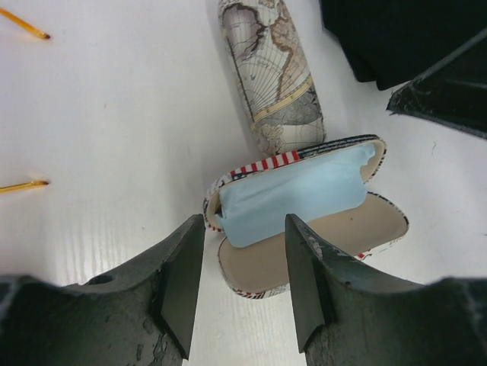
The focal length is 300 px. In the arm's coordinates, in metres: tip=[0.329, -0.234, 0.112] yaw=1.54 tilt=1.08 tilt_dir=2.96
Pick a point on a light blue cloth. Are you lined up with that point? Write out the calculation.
Light blue cloth: pixel (316, 187)
Where the gripper would land if lowered straight down: (215, 226)
Offset right in the image ≈ 0.086 m
Offset up in the image ≈ 0.033 m
Image right, in the arm's axes = (cos(yaw), sin(yaw)) = (cos(1.54), sin(1.54)) = (0.031, 1.000)
Image up, in the arm's axes = (-sin(yaw), cos(yaw)) = (-1.000, 0.031)
Move = offset right * image right + offset up * image up = 0.086 * (0.031, 1.000) + 0.033 * (-1.000, 0.031) = (-0.030, 0.087) m
Target = tip + move = (0.329, -0.234) + (-0.030, 0.087) = (0.299, -0.147) m
Length of the move = sqrt((-0.030)^2 + 0.087^2) = 0.092 m
Lined up (within 0.02 m)? 0.092 >= 0.02, so no
